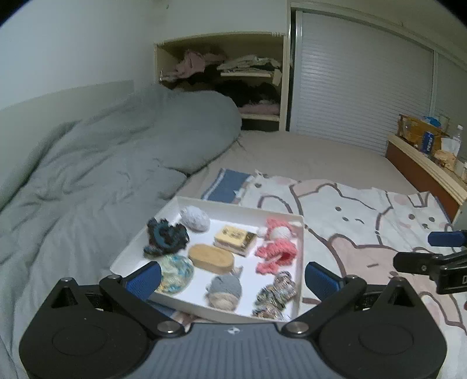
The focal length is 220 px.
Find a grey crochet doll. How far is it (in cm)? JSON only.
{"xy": [224, 290], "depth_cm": 30.3}
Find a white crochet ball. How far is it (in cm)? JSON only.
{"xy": [195, 219], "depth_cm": 46.5}
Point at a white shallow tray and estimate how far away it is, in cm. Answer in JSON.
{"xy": [226, 215], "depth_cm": 51.0}
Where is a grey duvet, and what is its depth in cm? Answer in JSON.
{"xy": [116, 166], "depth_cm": 49.9}
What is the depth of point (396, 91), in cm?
83.8
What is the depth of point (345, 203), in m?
0.582
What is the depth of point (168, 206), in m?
0.494
